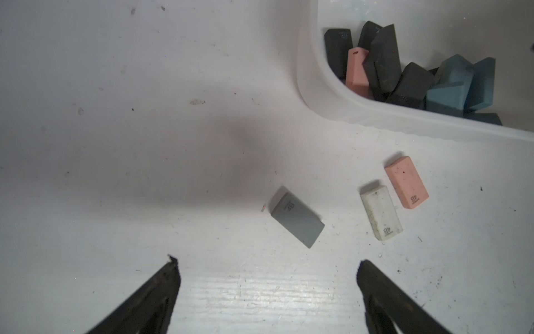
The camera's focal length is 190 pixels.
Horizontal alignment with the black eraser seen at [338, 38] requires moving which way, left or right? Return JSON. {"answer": "right"}
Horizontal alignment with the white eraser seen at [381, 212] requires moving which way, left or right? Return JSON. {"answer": "right"}
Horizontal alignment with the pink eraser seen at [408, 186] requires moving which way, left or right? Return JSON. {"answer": "right"}
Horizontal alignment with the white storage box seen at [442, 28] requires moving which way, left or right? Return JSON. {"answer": "right"}
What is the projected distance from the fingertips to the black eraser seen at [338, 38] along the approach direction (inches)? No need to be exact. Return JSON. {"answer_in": 6}
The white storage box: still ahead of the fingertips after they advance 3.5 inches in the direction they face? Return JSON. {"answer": true}
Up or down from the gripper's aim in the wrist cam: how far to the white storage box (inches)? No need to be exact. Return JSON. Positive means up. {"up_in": 5}
